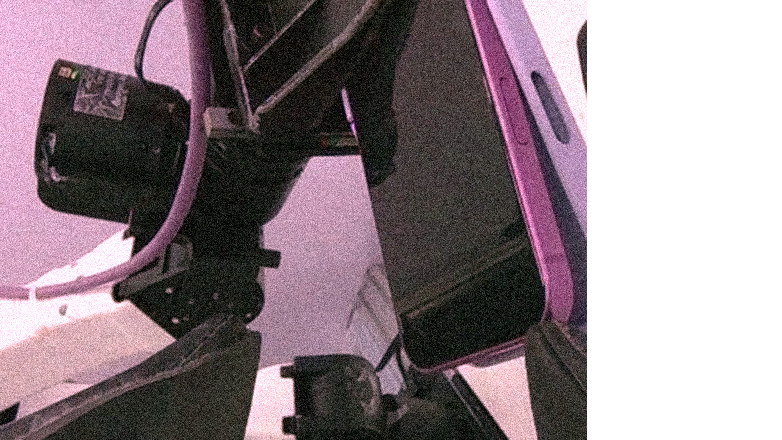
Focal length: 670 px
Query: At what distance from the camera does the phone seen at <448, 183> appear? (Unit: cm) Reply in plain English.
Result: The phone seen at <448, 183> sits 17.1 centimetres from the camera.
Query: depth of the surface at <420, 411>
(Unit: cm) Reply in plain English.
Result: Seen from the camera, the surface at <420, 411> lies at a depth of 54.0 centimetres.
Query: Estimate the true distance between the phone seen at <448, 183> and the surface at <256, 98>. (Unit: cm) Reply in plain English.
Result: The Euclidean distance from the phone seen at <448, 183> to the surface at <256, 98> measures 9.3 centimetres.
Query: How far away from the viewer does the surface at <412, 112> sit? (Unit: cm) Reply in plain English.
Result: From the lens, the surface at <412, 112> is about 18.7 centimetres away.
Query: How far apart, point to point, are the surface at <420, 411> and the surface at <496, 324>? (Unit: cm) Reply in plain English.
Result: A straight line from the surface at <420, 411> to the surface at <496, 324> would be 41.1 centimetres long.
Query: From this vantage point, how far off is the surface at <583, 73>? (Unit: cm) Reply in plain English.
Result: The surface at <583, 73> sits 49.9 centimetres from the camera.
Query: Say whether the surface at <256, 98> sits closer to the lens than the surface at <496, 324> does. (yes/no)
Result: no
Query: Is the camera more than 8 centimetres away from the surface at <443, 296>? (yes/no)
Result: yes
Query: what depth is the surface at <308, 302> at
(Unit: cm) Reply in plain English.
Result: The photo places the surface at <308, 302> at a depth of 83.5 centimetres.
